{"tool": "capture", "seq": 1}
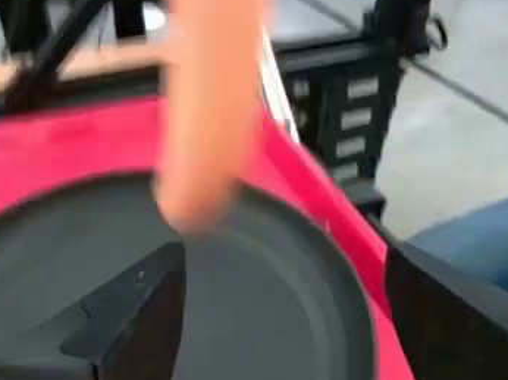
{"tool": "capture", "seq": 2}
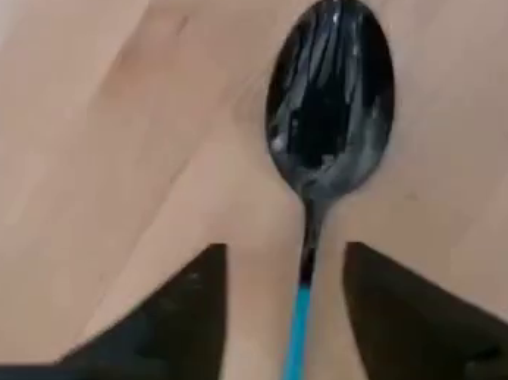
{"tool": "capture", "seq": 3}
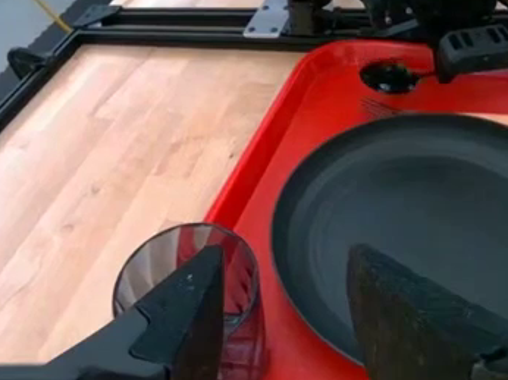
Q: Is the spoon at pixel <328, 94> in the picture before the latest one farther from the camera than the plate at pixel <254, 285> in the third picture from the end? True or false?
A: False.
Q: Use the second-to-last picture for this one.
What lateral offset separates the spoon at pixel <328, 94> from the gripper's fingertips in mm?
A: 15 mm to the right.
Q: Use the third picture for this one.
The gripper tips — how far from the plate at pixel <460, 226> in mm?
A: 323 mm.
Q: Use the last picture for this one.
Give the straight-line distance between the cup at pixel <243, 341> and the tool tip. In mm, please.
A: 189 mm.
